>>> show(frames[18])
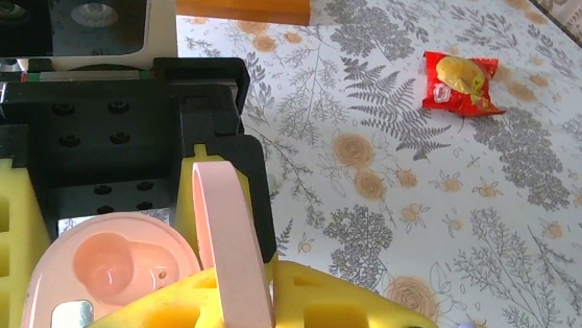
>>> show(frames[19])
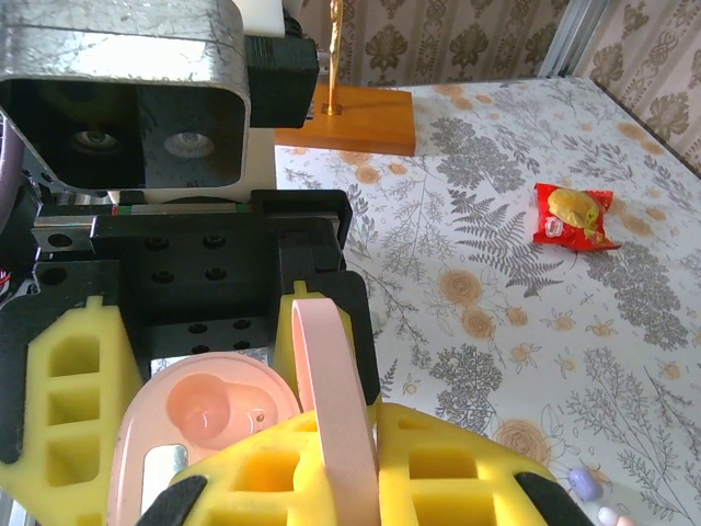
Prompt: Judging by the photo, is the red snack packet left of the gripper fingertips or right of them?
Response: Right

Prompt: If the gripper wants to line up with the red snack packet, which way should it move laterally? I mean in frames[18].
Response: Right

